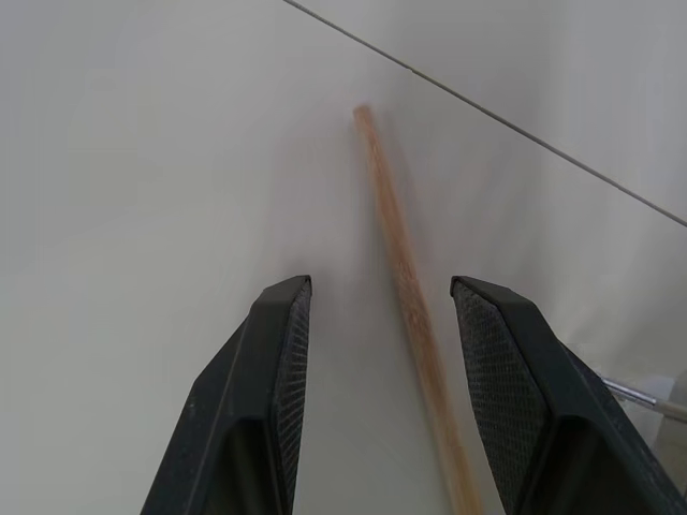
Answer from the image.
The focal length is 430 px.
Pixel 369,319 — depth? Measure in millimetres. Approximately 106 millimetres.
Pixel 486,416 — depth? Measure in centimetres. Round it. Approximately 8 centimetres.
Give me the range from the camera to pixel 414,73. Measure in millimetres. Approximately 121 millimetres.
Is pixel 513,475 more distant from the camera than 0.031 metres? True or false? True.
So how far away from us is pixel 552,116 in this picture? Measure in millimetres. Approximately 128 millimetres.
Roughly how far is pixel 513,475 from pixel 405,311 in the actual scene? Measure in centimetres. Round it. Approximately 5 centimetres.
